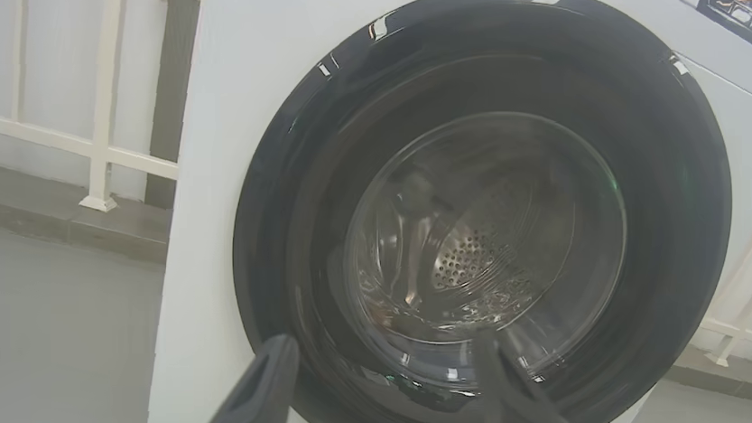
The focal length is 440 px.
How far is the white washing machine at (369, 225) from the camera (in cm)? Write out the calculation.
Actual size ≈ 50.4 cm
Endpoints: (176, 202), (721, 268)
Apparent size = √((721 - 176)² + (268 - 202)²) = 549 px
Depth = focal length · actual size / apparent size = 440 · 50.4 / 549 = 40.4 cm
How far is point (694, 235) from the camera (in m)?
0.413
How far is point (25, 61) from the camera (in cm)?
99.1
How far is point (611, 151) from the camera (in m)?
0.386
